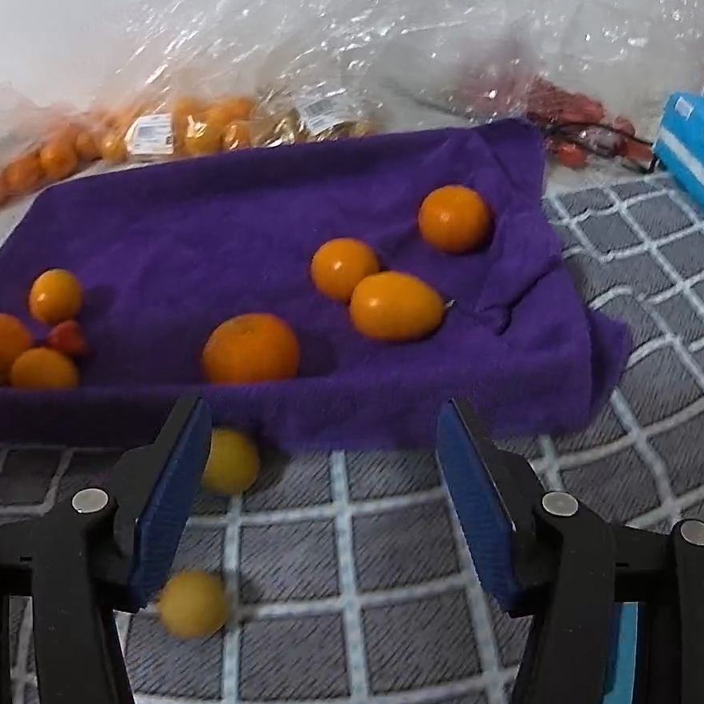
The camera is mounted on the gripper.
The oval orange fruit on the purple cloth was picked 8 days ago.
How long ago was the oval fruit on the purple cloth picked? 8 days ago
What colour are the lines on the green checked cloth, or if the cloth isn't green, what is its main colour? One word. Grey
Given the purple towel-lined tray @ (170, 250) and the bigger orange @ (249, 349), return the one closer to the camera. The bigger orange.
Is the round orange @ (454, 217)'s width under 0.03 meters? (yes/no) No.
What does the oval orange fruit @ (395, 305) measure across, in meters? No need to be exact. Approx. 0.04 meters.
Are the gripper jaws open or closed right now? open, nothing held
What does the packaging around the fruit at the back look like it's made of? It looks like clear plastic.
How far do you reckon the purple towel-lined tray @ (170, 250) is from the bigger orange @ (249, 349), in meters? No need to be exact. Approx. 0.14 meters.
